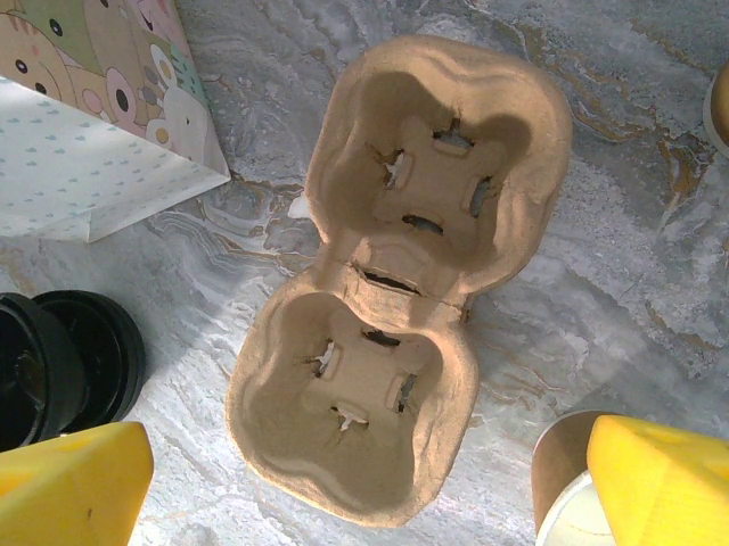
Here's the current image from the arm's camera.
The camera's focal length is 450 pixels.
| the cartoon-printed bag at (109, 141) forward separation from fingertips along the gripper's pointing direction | 12 cm |
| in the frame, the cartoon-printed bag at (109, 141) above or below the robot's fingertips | above |
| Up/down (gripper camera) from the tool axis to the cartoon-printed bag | up |
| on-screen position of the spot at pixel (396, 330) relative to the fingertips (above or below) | above |
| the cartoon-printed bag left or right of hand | left |
